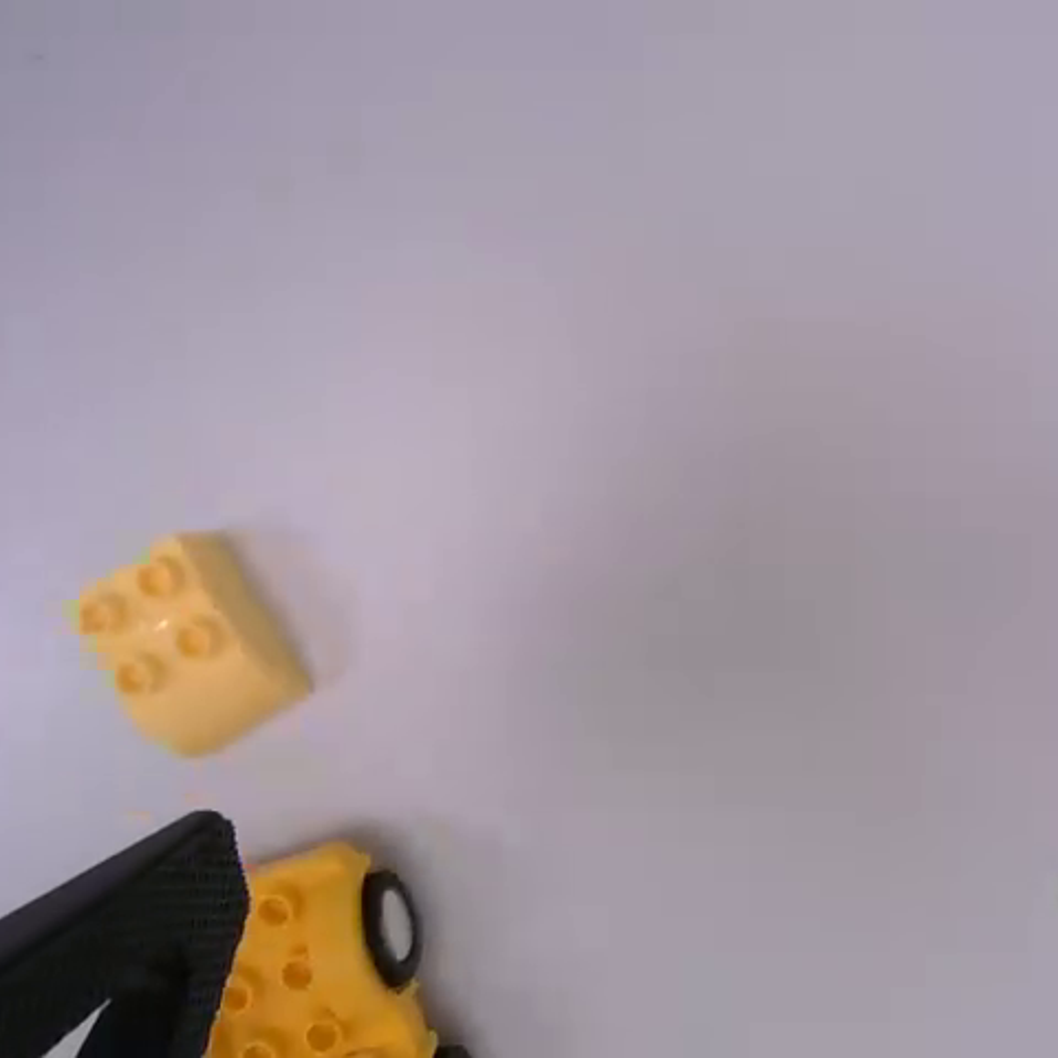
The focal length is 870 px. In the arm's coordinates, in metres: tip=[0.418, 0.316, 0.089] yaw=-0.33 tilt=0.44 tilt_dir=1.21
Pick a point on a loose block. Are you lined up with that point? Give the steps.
Loose block: pixel (192, 644)
Where the gripper would land: (645, 669)
Gap right in the image ≈ -0.104 m
Gap up in the image ≈ 0.010 m
Image right, in the arm's axes = (cos(yaw), sin(yaw)) = (cos(-0.33), sin(-0.33)) = (0.946, -0.324)
Image up, in the arm's axes = (-sin(yaw), cos(yaw)) = (0.324, 0.946)
Move = gap right × image right + gap up × image up = -0.104 × (0.946, -0.324) + 0.010 × (0.324, 0.946) = (-0.095, 0.043) m
Target = tip + move = (0.418, 0.316) + (-0.095, 0.043) = (0.323, 0.359) m
Distance to move = √((-0.095)² + 0.043²) = 0.104 m
Lined up (within 0.02 m)? 0.104 ≥ 0.02, so no
